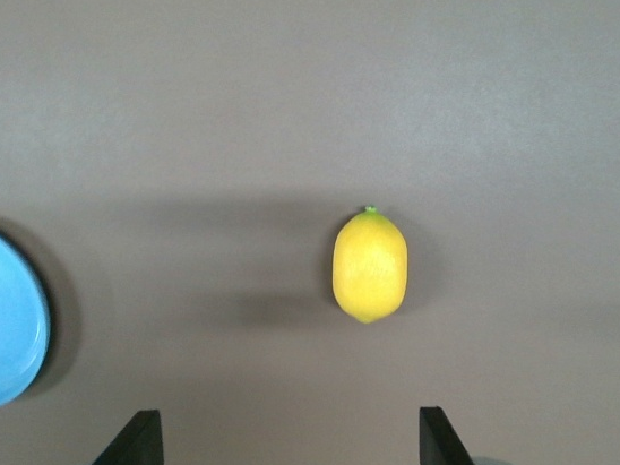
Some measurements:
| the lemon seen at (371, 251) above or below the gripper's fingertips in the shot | above |
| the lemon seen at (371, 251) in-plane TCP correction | right 5.0 centimetres / up 4.3 centimetres |
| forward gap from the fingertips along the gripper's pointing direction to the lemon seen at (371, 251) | 16.6 centimetres |
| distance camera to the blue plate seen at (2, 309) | 42.8 centimetres |
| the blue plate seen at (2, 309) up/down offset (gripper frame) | down 2.6 centimetres |
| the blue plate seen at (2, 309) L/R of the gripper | left |
